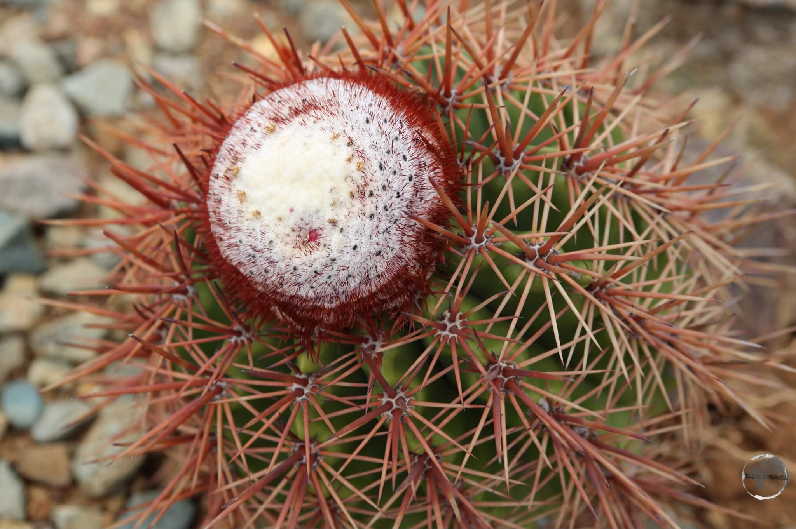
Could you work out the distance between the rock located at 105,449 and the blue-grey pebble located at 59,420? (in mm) Close to 32 millimeters.
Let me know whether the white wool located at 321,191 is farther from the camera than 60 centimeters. no
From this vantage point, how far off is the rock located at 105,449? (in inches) About 18.8 inches.
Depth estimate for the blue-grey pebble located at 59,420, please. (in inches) The depth is 19.2 inches.
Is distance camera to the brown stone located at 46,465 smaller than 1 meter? yes
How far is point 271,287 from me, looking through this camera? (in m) The depth is 0.324 meters.
